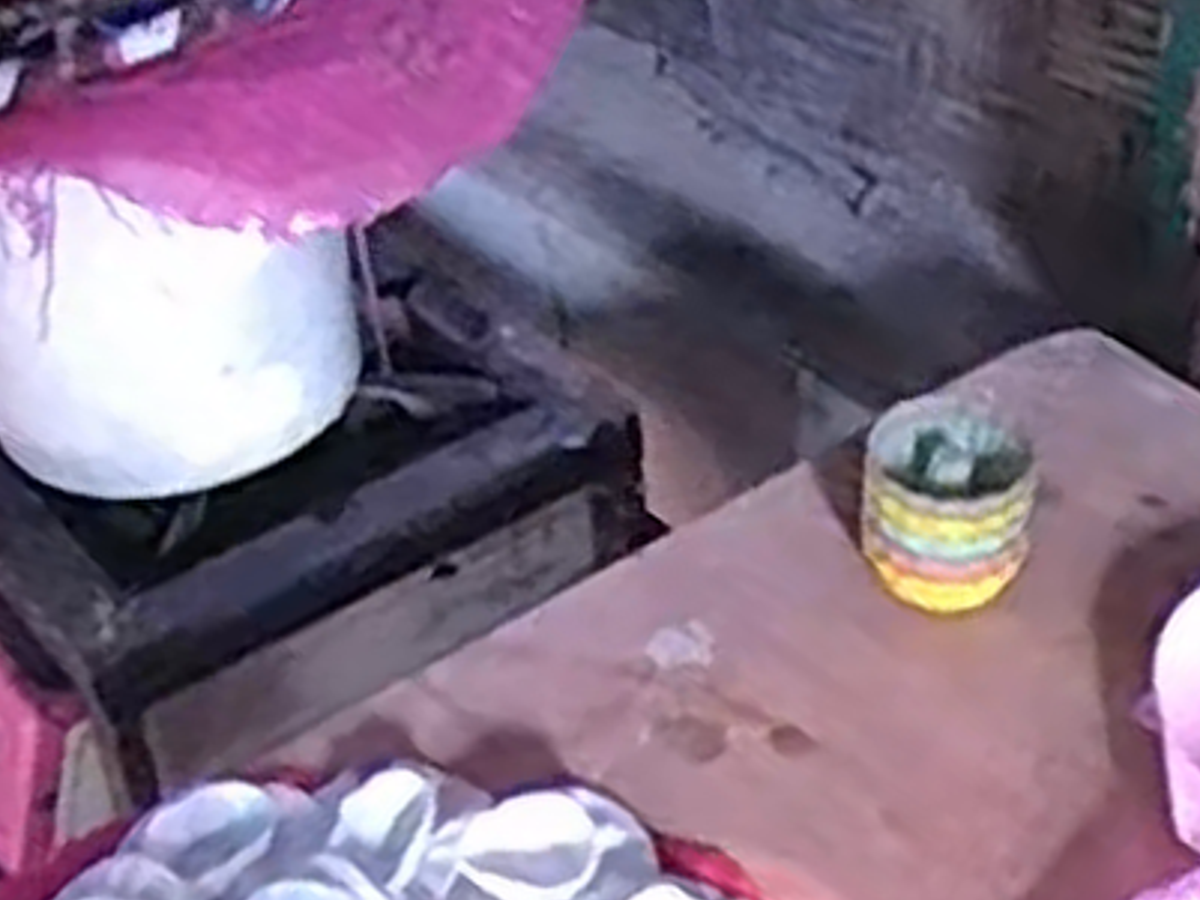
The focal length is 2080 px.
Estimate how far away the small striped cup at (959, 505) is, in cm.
80.7
